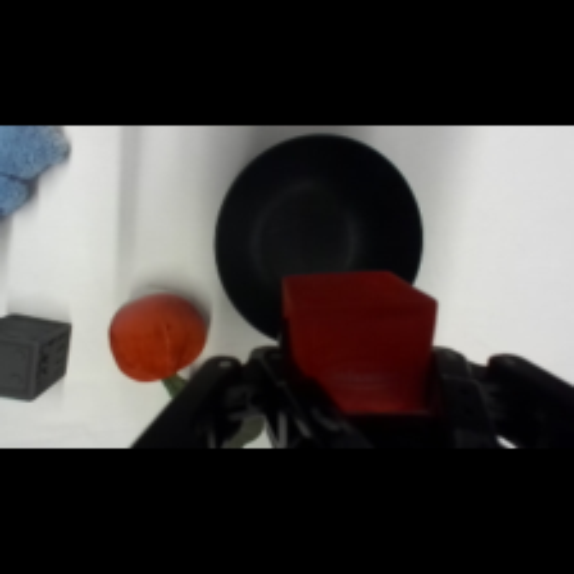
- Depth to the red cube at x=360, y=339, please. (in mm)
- Around 110 mm.
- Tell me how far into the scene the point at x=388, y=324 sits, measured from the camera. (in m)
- It's roughly 0.109 m from the lens.
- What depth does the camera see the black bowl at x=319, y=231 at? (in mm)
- The depth is 306 mm.
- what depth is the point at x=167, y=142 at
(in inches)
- 11.2 in.
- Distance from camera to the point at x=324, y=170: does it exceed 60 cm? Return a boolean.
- false
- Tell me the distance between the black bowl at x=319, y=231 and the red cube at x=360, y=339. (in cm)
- Looks like 21.0 cm.
